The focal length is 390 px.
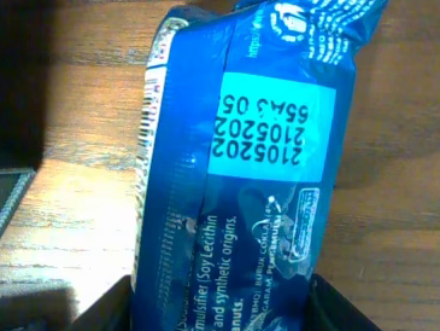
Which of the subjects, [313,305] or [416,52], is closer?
[313,305]

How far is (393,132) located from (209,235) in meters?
0.07

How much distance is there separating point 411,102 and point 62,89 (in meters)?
0.10

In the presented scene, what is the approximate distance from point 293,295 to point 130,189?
59 mm

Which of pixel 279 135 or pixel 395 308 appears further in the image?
pixel 395 308

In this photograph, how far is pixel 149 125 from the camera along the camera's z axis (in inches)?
2.69

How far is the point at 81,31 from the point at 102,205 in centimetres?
5.1

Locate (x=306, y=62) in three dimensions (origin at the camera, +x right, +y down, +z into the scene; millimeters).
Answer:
(15, -17, 66)

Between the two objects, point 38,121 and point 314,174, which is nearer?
point 314,174

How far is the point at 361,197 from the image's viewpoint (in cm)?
10.7

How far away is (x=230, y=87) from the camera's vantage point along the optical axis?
6.5 cm

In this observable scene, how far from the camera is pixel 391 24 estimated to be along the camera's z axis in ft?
0.34

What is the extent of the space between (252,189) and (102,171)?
6.1 cm

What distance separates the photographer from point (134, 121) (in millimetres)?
112

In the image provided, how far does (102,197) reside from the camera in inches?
4.48

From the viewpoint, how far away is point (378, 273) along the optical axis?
4.23 inches

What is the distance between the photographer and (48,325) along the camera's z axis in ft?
0.38

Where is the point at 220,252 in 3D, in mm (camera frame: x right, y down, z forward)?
(0, 15, 68)

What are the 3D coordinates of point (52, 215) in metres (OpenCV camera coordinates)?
(-0.050, 0.015, 0.116)

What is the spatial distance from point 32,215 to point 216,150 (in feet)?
0.25

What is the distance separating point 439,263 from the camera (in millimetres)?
106
